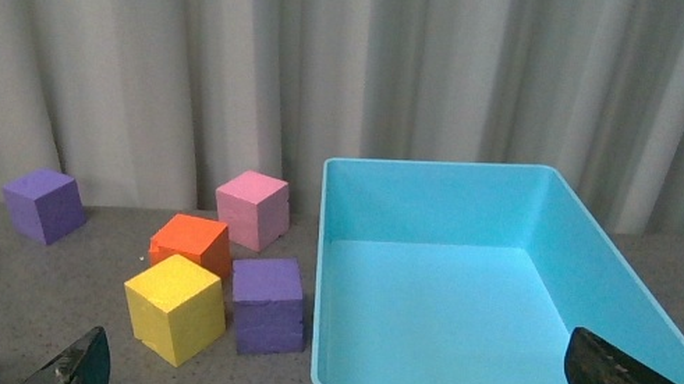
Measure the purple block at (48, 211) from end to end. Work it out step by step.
Real size ≈ 8.6 cm
Edges: (30, 172), (60, 237)
Size in the image = √((60 - 30)² + (237 - 172)²) = 72 px
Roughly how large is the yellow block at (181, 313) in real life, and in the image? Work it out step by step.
Real size ≈ 8.5 cm
Edges: (150, 267), (204, 348)
Size in the image = √((204 - 150)² + (348 - 267)²) = 97 px
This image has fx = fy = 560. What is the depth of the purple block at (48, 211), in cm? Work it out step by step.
Distance = focal length · real size / size in the image = 560 · 8.6 / 72 = 66.9 cm
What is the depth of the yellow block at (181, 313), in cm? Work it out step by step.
Distance = focal length · real size / size in the image = 560 · 8.5 / 97 = 49.1 cm
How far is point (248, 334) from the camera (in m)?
0.47
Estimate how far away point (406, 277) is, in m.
0.58
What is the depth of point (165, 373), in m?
0.47
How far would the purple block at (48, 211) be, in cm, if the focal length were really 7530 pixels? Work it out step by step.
Distance = focal length · real size / size in the image = 7530 · 8.6 / 72 = 899.4 cm
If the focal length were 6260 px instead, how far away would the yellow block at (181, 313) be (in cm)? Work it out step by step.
Distance = focal length · real size / size in the image = 6260 · 8.5 / 97 = 548.6 cm
